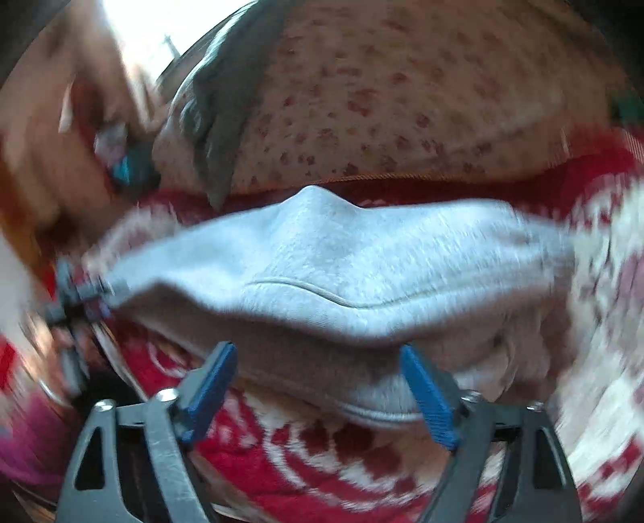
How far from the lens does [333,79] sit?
0.393 meters

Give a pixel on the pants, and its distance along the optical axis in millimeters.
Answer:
[342,258], 196 millimeters

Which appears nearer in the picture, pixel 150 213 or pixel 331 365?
pixel 331 365

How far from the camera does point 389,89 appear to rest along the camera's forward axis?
14.04 inches

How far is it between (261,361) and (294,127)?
496 millimetres

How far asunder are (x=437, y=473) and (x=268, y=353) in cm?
16.0

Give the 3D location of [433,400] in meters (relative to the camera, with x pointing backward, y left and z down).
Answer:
(-0.073, -0.041, 0.044)

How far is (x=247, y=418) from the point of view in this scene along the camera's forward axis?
190 millimetres

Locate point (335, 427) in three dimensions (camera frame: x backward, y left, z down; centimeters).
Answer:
(-16.3, -1.3, 11.6)

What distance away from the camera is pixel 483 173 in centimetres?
32.8

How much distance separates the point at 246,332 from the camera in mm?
203

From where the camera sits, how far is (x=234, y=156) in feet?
1.908

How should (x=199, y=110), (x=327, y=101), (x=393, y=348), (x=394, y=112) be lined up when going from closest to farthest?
(x=393, y=348) → (x=394, y=112) → (x=327, y=101) → (x=199, y=110)

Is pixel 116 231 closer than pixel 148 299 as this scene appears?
No

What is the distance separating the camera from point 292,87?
441mm

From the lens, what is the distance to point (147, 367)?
0.290m

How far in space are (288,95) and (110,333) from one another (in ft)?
2.326

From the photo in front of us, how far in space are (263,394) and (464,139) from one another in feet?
1.537
